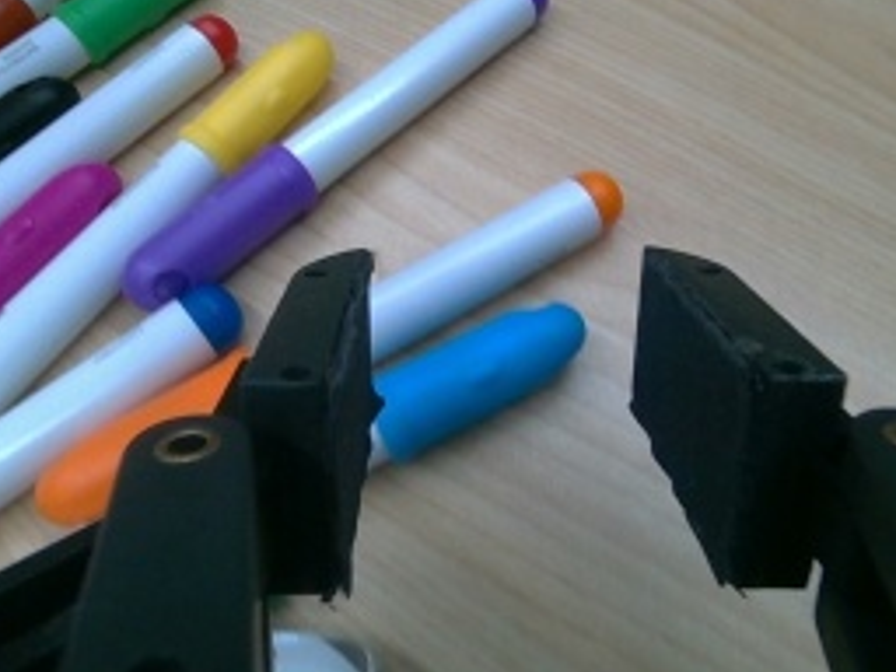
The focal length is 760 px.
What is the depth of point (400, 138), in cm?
19.9
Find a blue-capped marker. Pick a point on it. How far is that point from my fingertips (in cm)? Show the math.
Where the fingertips would meet: pixel (499, 299), depth: about 11.2 cm
Blue-capped marker: pixel (470, 376), depth: about 14.9 cm
Forward = object depth - fingertip depth = 14.9 - 11.2 = 3.7 cm
Right of the fingertips: about -0.3 cm
Down from the fingertips: about 1.7 cm
Distance = sqrt(forward^2 + right^2 + down^2) = sqrt(3.7^2 + (-0.3)^2 + 1.7^2) = 4.1 cm
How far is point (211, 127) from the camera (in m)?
0.181
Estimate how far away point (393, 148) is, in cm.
19.7
